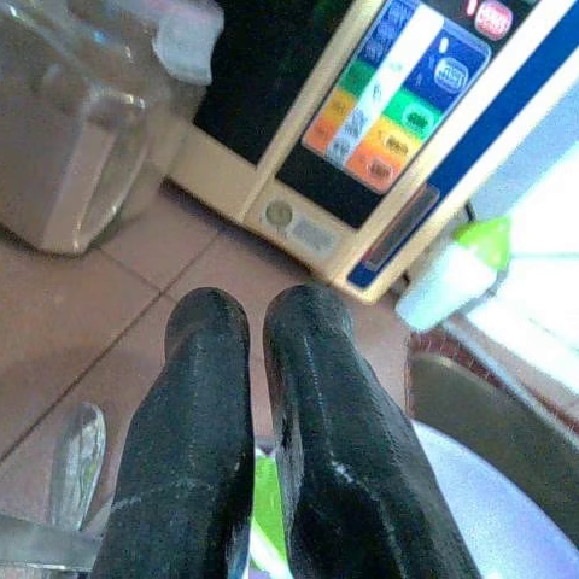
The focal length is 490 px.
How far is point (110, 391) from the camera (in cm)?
22.5
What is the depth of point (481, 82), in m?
0.280
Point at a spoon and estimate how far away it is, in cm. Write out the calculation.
Location: (75, 452)
Edges: (53, 461), (99, 471)
Size in the image = √((99 - 53)² + (471 - 461)²) = 47 px
Actual size ≈ 1.8 cm
Distance from the camera = focal length · actual size / size in the image = 490 · 1.8 / 47 = 18.8 cm
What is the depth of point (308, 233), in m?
0.351
